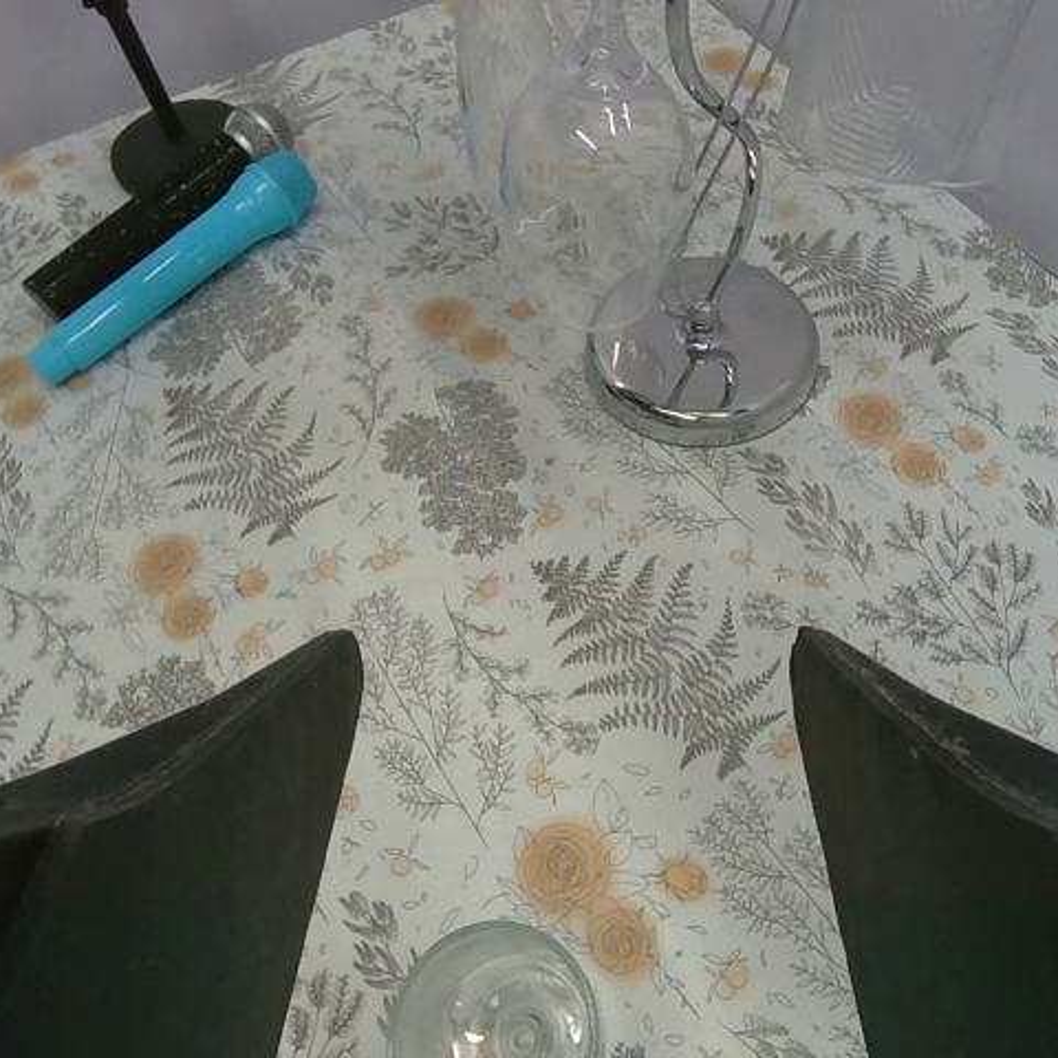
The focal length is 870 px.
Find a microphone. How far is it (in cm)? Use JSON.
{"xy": [80, 274], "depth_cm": 58.7}
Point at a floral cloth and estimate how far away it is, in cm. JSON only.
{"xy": [353, 439], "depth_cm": 53.9}
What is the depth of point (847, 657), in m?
0.13
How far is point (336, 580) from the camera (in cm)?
48.9
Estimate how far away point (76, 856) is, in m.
0.07
